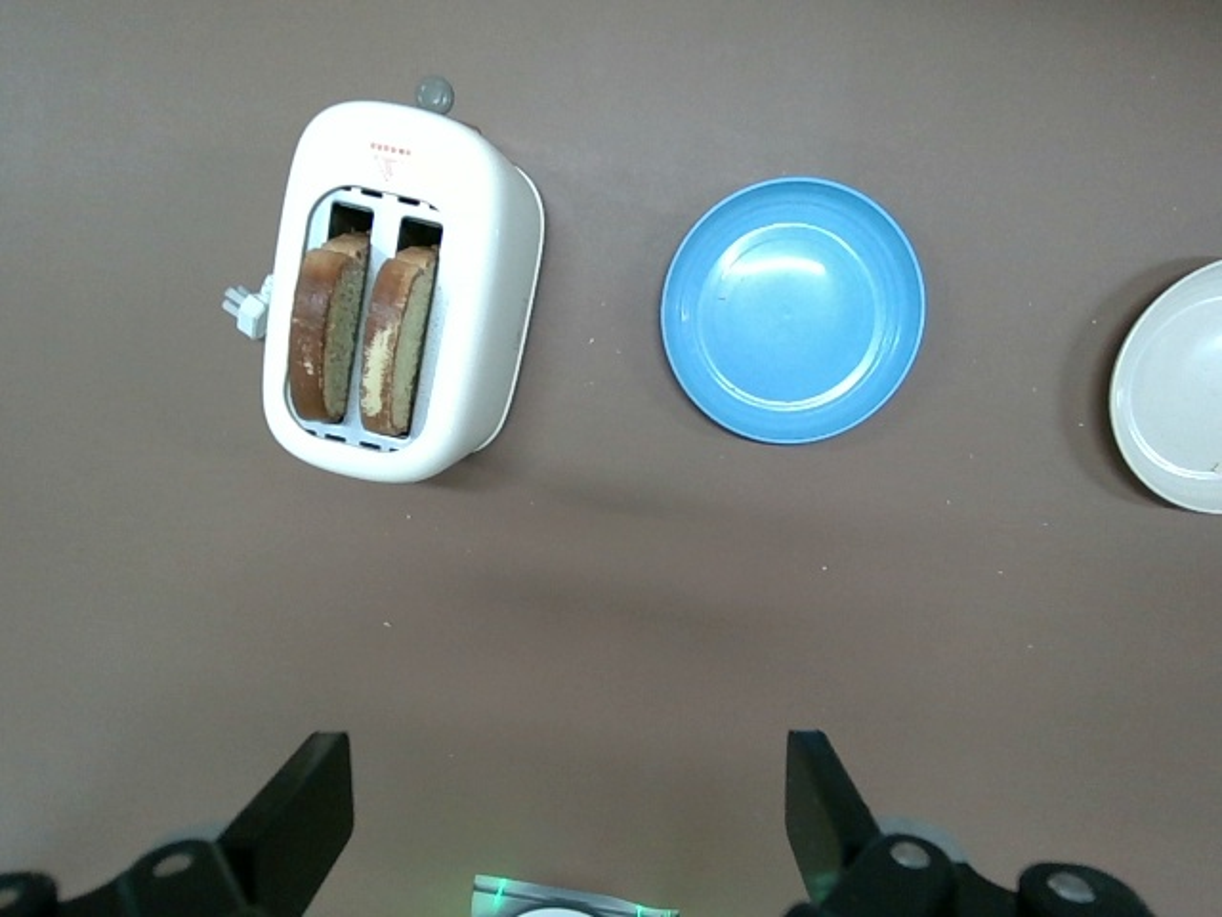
Prompt: What distance is there between the plate at (x=795, y=287) and the slice at (x=329, y=281)?
[A] 20.2 cm [B] 34.8 cm
Response: B

Prompt: The slice at (x=329, y=281) — how long is it?
[A] 16.4 cm [B] 10.4 cm
Response: B

Prompt: In the real world, how wide is the plate at (x=795, y=287)?
[A] 9.1 cm [B] 42.8 cm [C] 19.7 cm [D] 4.2 cm
Response: C

Prompt: Which one's nearer, the slice at (x=329, y=281) or the plate at (x=795, y=287)?
[A] the plate [B] the slice
Response: B

